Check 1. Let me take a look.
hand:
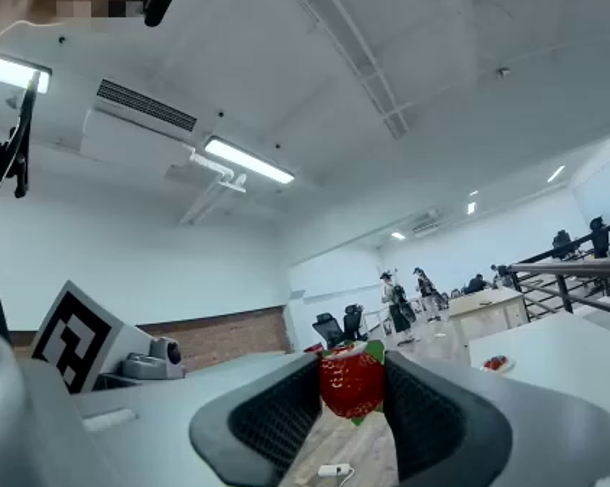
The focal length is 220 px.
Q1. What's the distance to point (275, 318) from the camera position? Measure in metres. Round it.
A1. I'd say 4.0 m.

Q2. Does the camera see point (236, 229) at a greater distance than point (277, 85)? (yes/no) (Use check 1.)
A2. yes

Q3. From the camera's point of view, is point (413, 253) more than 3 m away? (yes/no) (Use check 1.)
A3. yes

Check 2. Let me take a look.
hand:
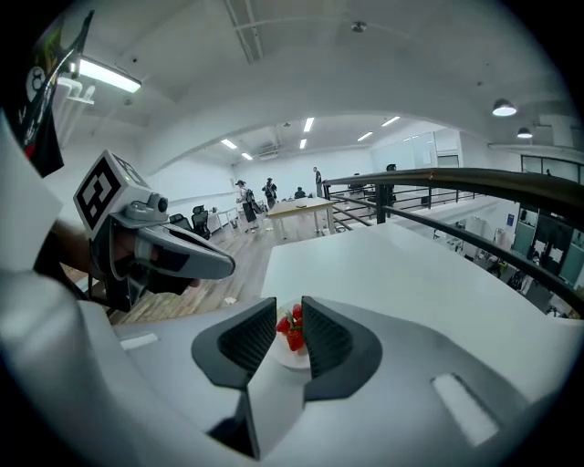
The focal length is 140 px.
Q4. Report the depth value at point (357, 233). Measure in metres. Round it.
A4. Close to 0.6 m.

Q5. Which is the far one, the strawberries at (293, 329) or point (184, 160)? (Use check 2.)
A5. Point (184, 160) is further away.

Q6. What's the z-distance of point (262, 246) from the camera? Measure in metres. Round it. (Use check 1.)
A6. About 4.2 m from the camera.

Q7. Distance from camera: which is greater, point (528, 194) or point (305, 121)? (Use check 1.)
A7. Point (528, 194), I'd say.

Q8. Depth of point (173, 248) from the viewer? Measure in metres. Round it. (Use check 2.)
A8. About 0.1 m.

